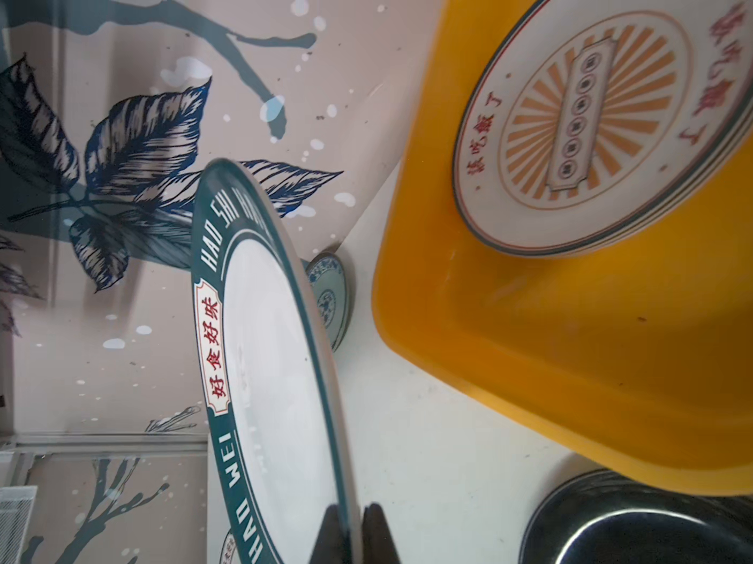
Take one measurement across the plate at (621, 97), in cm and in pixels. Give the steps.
Physical size ≈ 17.3 cm
Edge pixels: (460, 128), (751, 128)
Size in pixels = 751 − 460 = 291 px
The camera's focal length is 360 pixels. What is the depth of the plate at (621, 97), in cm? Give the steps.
Distance = focal length × physical size ÷ size in pixels = 360 × 17.3 ÷ 291 = 21.4 cm
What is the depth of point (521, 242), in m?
0.241
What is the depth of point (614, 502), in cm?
18.9
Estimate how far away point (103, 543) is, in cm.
74.2
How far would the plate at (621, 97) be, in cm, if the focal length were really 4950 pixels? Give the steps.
Distance = focal length × physical size ÷ size in pixels = 4950 × 17.3 ÷ 291 = 294.3 cm
